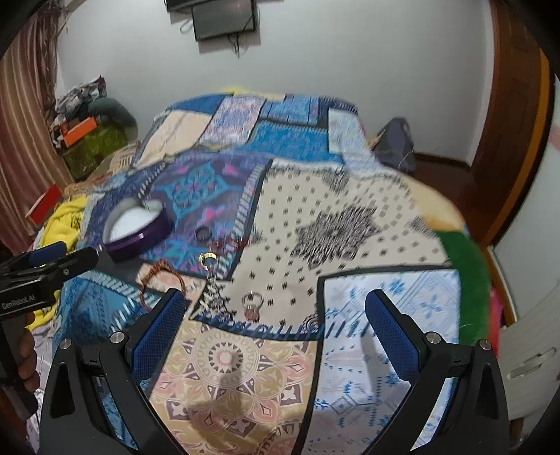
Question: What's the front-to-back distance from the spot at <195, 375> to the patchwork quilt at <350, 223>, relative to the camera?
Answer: 0.089 metres

